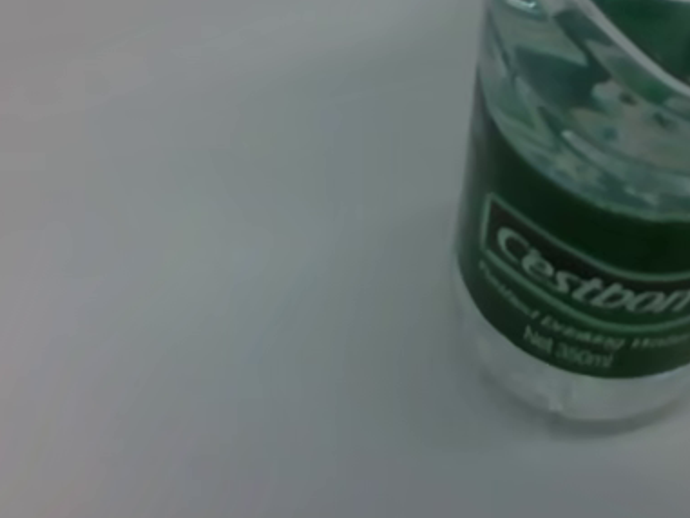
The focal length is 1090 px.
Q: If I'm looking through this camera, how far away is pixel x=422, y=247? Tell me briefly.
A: The depth at pixel x=422, y=247 is 24.8 centimeters.
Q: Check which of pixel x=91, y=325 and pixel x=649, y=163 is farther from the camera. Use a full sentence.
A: Of pixel x=91, y=325 and pixel x=649, y=163, the one with the larger depth is pixel x=91, y=325.
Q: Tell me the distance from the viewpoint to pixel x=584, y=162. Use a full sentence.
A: From the viewpoint of this photo, pixel x=584, y=162 is 15.2 centimeters away.
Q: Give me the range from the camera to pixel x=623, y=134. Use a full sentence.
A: Relative to the camera, pixel x=623, y=134 sits at a depth of 14.5 centimeters.
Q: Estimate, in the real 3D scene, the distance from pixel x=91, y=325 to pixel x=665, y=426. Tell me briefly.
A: The 3D distance between pixel x=91, y=325 and pixel x=665, y=426 comes to 12.2 centimeters.
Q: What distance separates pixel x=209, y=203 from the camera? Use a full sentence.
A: From the look of it, pixel x=209, y=203 is 25.5 centimeters from the camera.
